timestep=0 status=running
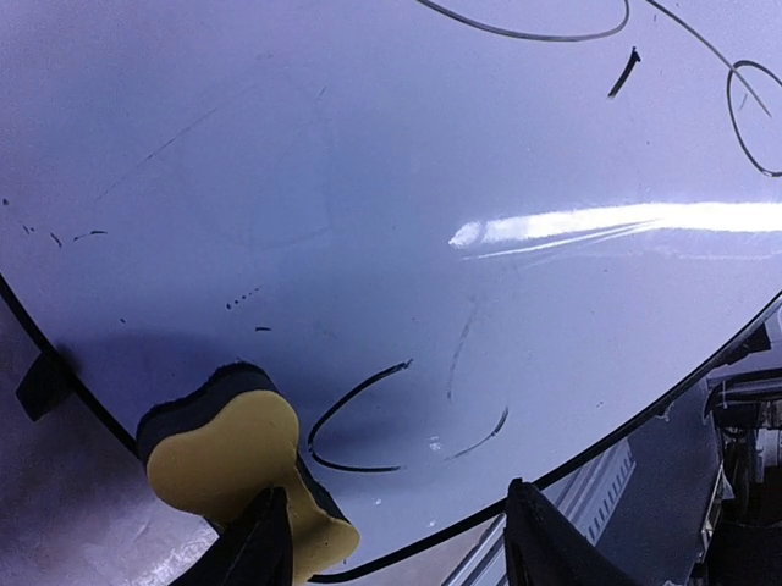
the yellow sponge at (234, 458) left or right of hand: Left
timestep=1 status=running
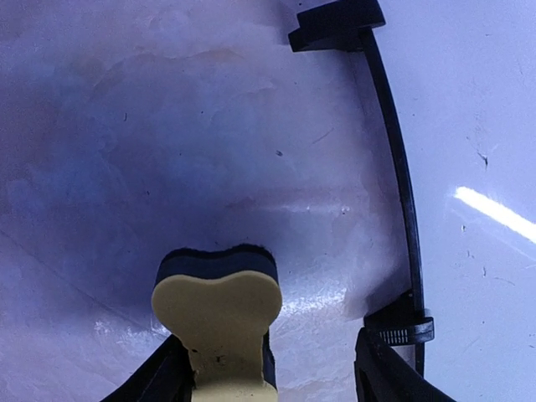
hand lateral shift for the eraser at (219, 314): 0.015 meters left
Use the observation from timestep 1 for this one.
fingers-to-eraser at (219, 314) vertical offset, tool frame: 0.025 meters up
